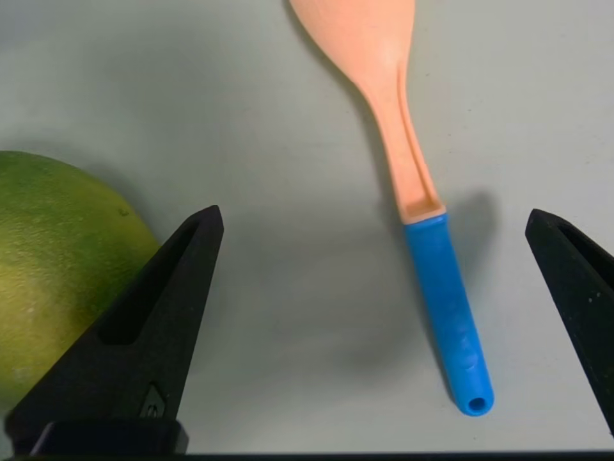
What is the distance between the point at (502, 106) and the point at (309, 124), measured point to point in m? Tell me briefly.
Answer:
The distance is about 0.068 m.
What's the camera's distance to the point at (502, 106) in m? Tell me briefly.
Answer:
Roughly 0.138 m.
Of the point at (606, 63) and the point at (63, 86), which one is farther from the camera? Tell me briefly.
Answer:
The farther one is the point at (63, 86).
